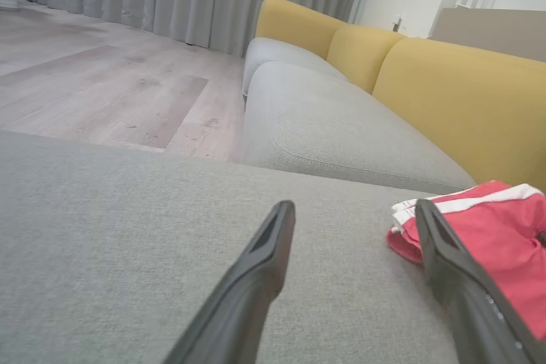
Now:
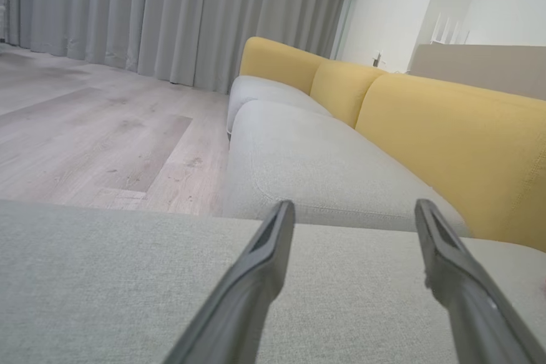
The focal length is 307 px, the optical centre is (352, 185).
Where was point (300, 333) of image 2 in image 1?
[320, 262]
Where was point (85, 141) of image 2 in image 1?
[104, 97]
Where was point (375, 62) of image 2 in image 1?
[395, 26]
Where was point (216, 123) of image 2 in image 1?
[232, 85]
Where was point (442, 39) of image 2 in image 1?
[468, 3]
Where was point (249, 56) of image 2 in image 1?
[265, 18]
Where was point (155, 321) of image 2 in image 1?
[186, 241]
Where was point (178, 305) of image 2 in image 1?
[206, 230]
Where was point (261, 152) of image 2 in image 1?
[278, 109]
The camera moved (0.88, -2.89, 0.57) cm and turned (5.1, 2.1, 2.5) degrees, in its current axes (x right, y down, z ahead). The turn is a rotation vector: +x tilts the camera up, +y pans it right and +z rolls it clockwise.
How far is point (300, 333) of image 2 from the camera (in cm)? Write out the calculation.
In image 1: (320, 262)
Lens distortion: small
Without the rotation = (320, 262) rotated by (-5.1, -2.1, -2.5) degrees = (312, 294)
Shift in y = 294 - 333 = -39 px
Pixels from centre = 294 - 185 = 109 px
Depth = (focal length * move down - pixels from centre * move ahead) / shift = (307 * (-2.89) - 109 * 0.57) / (-39) = (-887.23 - 62.13) / (-39) = -949.36 / (-39) = 24.3 cm
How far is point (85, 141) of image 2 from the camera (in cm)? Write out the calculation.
In image 1: (104, 97)
Lens distortion: too large to triangulate
Estimated depth ~ 127.2 cm
